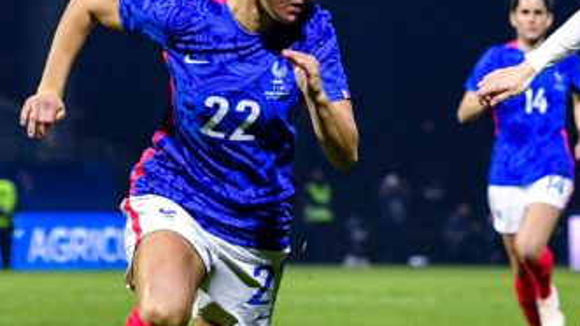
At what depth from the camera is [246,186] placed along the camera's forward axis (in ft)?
41.8

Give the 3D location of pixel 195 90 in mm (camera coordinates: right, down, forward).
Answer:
(-279, -215, 12696)

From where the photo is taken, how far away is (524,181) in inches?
1089

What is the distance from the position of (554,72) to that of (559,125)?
0.55 metres

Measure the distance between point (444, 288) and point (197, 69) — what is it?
4211 centimetres

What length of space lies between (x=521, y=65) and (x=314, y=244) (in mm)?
65368

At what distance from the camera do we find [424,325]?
38248 millimetres

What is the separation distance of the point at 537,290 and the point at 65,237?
42.5 meters

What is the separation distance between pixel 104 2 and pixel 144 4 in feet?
0.61

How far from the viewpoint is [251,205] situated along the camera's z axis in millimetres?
12742

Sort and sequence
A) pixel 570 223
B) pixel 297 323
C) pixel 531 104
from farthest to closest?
1. pixel 570 223
2. pixel 297 323
3. pixel 531 104

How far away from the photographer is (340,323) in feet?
127

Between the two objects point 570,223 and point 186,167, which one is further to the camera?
point 570,223

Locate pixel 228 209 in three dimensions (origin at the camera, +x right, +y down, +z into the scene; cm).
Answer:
(-18, 14, 1270)

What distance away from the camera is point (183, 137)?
1286cm

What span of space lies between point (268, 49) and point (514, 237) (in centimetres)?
1498

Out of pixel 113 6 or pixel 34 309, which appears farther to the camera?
pixel 34 309

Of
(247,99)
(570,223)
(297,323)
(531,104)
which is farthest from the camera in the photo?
(570,223)

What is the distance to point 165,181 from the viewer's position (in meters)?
12.8

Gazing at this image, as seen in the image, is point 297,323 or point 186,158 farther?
point 297,323

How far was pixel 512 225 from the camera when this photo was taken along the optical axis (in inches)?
1097

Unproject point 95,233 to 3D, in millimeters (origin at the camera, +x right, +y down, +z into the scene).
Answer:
(-3144, 1148, 69539)

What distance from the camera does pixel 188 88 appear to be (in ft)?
41.7
